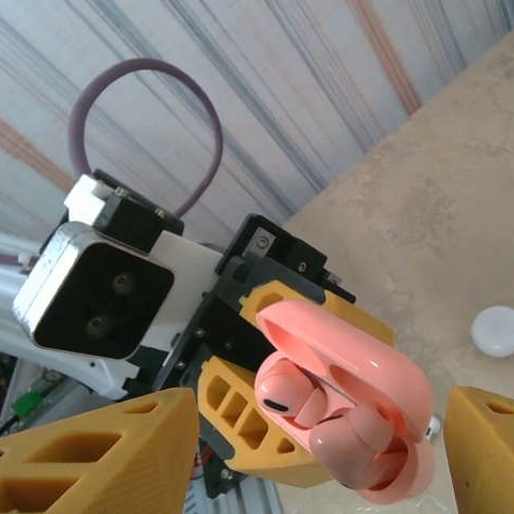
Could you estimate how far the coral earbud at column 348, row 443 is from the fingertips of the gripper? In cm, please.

approx. 2 cm

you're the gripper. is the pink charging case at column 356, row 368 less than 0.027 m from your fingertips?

yep

